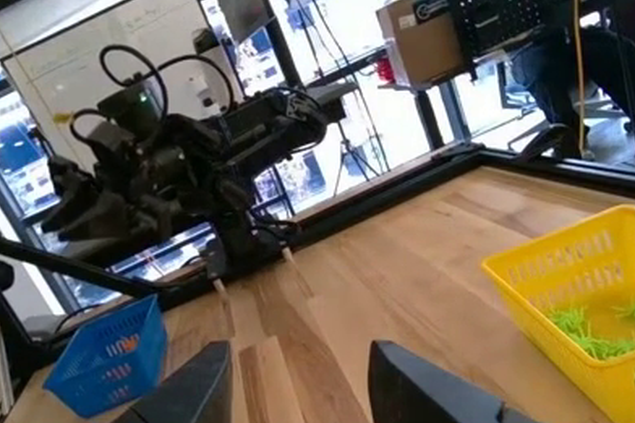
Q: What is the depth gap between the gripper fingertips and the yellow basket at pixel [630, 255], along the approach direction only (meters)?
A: about 0.259m
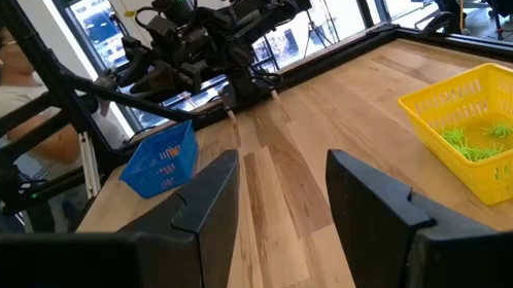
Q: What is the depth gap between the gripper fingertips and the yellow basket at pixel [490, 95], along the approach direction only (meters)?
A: about 0.260m
